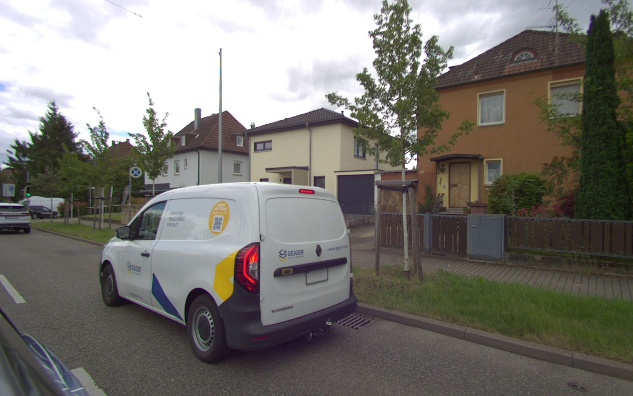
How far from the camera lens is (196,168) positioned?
104ft

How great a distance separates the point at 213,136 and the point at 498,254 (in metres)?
30.3

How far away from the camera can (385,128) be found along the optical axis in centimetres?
581

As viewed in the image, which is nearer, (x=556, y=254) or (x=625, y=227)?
(x=625, y=227)

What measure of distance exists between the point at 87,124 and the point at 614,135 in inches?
787

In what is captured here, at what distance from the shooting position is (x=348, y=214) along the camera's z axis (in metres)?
2.95

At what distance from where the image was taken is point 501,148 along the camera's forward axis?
14.7 m

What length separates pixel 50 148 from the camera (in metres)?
45.3

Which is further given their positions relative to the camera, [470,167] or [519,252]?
[470,167]

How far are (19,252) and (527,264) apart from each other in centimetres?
1461

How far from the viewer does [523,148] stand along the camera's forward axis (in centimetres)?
1428

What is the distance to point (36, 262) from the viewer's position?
884 centimetres

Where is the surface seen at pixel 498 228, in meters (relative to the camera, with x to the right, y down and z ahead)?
(4.24, 0.69, 7.45)

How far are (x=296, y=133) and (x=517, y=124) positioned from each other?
1375 cm

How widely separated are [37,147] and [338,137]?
4659 cm

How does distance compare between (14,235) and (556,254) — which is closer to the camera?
(556,254)

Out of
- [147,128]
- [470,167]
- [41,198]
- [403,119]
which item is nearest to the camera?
[403,119]

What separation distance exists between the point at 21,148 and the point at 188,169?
4080cm

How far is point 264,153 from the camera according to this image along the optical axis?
83.3 ft

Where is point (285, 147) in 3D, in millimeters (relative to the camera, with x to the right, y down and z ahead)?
(-1913, -3567, 24210)

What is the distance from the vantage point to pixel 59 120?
44640 mm

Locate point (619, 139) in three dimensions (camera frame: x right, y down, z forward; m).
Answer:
(6.22, -1.13, 6.64)

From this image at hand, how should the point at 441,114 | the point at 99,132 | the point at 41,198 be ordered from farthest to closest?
the point at 41,198
the point at 99,132
the point at 441,114
